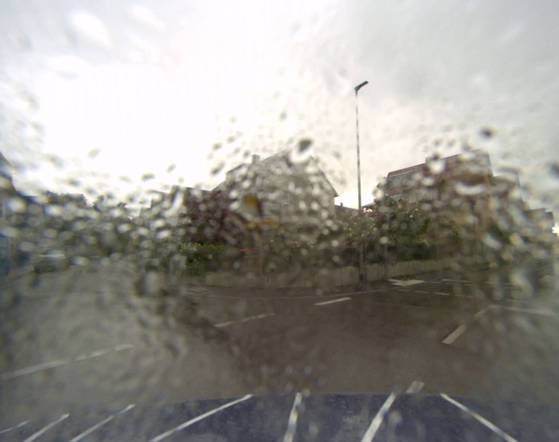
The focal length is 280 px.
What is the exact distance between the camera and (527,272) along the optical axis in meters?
40.4

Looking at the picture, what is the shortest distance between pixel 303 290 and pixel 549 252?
6008cm

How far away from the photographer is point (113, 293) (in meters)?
11.4

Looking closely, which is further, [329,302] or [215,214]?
[215,214]

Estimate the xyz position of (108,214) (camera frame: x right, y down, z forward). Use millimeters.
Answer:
(-32385, -987, 57006)

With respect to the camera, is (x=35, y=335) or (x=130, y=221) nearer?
(x=35, y=335)

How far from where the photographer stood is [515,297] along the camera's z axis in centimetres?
2911

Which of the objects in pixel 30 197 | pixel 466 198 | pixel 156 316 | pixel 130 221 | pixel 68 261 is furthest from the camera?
pixel 130 221

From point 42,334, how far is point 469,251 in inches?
965

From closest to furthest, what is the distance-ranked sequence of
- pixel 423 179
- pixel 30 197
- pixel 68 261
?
pixel 68 261, pixel 423 179, pixel 30 197

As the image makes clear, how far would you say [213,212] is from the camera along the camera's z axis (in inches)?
743

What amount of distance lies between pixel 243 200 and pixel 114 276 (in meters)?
12.6

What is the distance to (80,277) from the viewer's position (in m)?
17.4

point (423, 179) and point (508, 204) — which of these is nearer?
point (423, 179)

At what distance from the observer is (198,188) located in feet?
137

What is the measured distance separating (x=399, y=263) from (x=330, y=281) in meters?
5.19

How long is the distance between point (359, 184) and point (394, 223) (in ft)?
13.9

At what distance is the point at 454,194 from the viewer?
23386 millimetres

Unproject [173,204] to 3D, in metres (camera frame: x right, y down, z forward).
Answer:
(-14.13, -2.02, 39.99)

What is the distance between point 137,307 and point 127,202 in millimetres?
60031

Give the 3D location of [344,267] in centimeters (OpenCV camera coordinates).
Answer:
(269, 189, 1101)

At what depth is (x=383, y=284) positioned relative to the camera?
38.3 ft

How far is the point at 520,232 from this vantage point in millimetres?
32020
